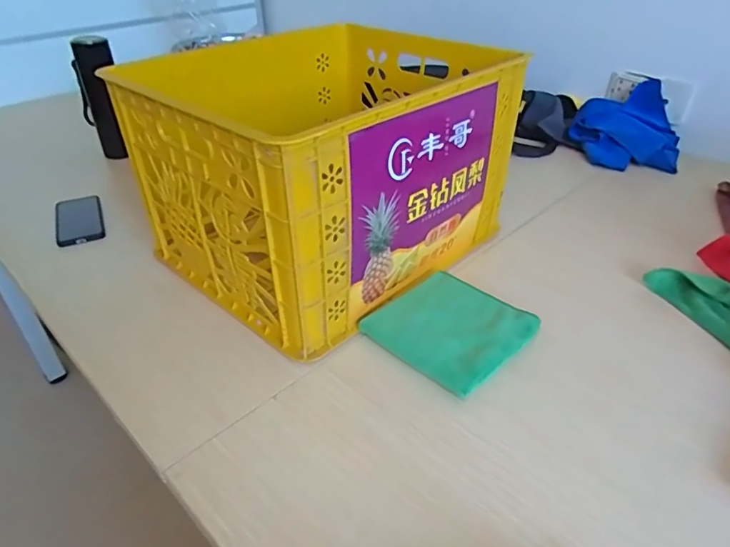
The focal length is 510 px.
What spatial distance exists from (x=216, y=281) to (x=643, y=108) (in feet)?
3.60

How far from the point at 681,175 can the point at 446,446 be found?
36.32 inches

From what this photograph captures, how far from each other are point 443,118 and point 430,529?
467mm

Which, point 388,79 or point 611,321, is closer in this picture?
point 611,321

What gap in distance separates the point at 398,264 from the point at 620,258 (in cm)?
37.6

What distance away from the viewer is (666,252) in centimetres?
82.4

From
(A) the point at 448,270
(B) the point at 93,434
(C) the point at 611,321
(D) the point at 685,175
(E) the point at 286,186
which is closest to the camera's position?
(E) the point at 286,186

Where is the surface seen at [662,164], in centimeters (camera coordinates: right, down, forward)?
(67.6, -24.8, 116.2)

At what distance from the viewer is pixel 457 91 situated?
63.9 centimetres

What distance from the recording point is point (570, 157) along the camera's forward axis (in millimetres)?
1209

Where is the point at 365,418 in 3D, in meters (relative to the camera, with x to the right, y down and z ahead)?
(0.000, 0.156, 0.550)

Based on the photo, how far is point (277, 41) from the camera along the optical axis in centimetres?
90.6

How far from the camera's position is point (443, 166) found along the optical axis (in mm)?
674

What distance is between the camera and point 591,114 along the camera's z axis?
1.22 metres

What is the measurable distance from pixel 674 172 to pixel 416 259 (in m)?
0.77

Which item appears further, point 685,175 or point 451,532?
point 685,175

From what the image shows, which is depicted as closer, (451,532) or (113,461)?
(451,532)

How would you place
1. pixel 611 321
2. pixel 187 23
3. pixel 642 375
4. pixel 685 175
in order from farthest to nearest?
pixel 187 23 → pixel 685 175 → pixel 611 321 → pixel 642 375

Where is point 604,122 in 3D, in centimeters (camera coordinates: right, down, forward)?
(55.9, -35.3, 119.3)

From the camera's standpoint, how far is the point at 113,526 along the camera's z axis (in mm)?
2041

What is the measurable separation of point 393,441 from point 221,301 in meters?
0.33

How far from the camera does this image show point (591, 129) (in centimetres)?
121.1

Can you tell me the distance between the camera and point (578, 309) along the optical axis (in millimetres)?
748
